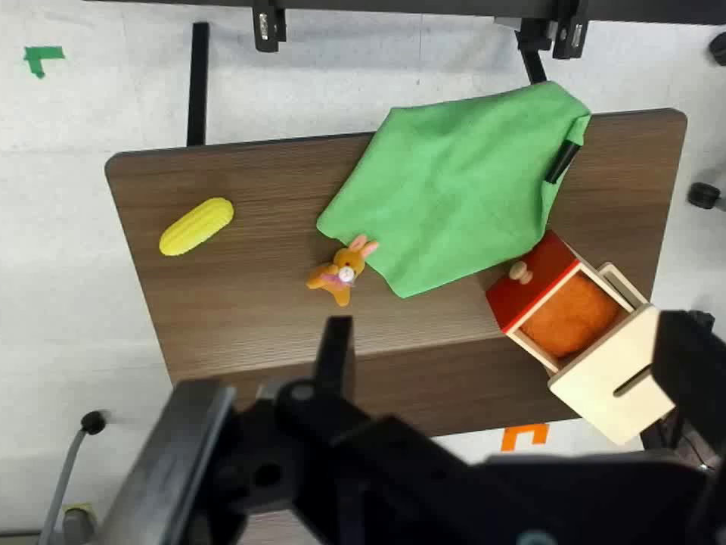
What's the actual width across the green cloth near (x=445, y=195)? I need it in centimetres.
21.3
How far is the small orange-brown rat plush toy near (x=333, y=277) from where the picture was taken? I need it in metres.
0.630
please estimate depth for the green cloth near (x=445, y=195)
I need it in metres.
0.611
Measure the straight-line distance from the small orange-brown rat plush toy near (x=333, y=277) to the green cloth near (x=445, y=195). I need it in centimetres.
15.6
